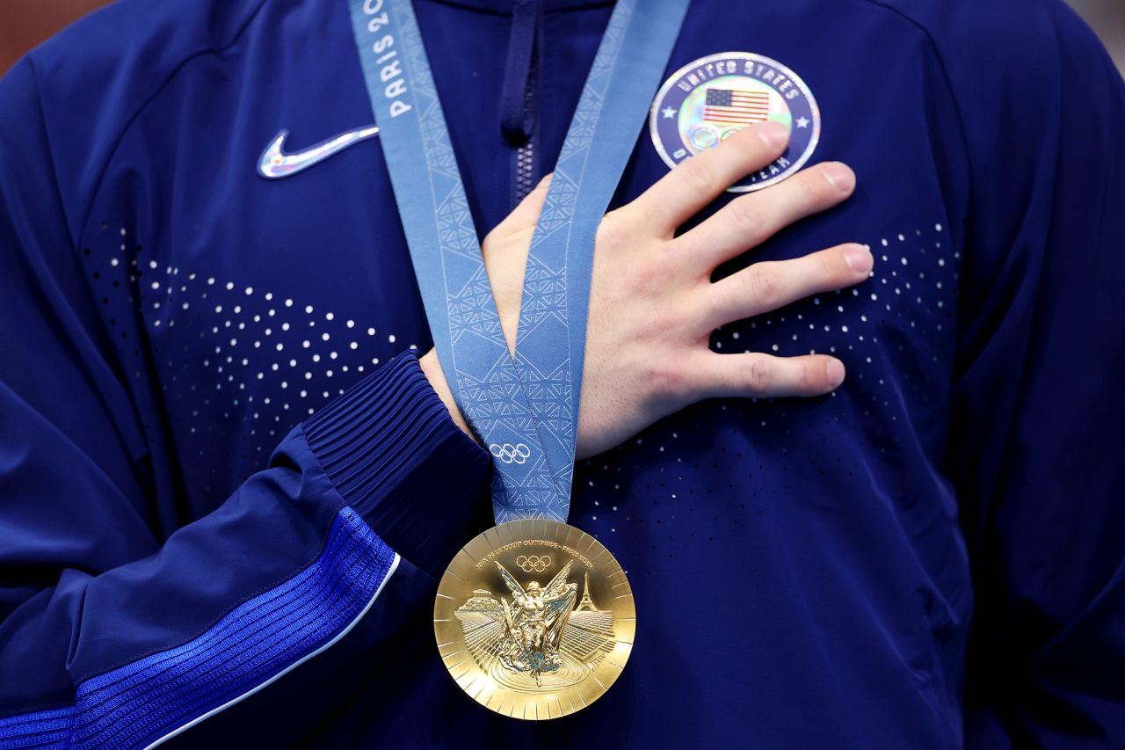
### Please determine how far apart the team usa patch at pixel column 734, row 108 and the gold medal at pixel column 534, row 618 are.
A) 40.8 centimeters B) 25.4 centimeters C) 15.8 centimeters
B

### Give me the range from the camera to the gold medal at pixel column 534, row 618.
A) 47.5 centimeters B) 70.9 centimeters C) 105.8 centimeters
B

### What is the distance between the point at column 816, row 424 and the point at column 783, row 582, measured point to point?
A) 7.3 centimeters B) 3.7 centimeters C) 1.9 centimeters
A

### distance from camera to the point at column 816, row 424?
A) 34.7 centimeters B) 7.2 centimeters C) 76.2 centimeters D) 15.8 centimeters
C

